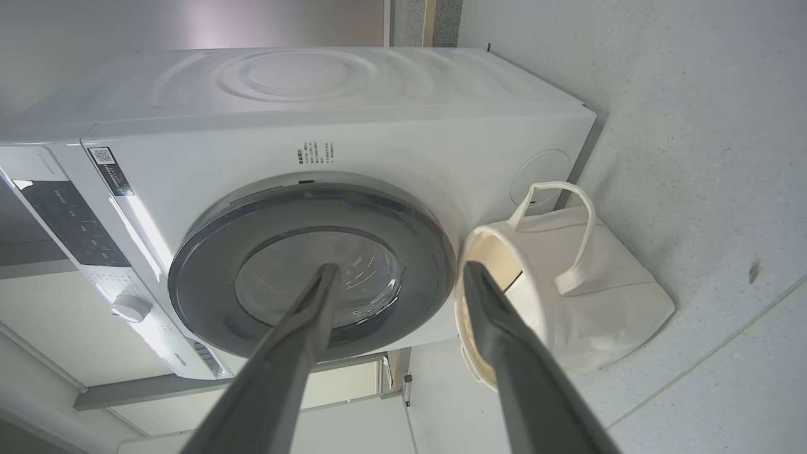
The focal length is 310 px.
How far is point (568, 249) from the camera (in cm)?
43.9
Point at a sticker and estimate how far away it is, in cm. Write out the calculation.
Pixel: (110, 171)
Edges: (97, 147), (124, 195)
Size in the image = sqrt((124 - 97)**2 + (195 - 147)**2) = 55 px
Physical size ~ 6.3 cm
Depth = focal length * physical size / size in the image = 310 * 6.3 / 55 = 35.5 cm
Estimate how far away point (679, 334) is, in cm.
41.9
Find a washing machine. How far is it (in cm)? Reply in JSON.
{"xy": [217, 169], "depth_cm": 39.5}
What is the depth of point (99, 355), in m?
1.749
